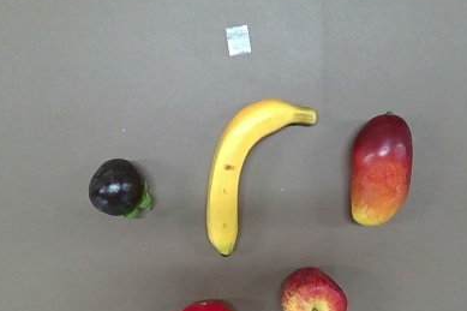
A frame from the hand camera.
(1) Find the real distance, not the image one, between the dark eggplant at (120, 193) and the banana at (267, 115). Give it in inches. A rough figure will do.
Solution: 7 inches
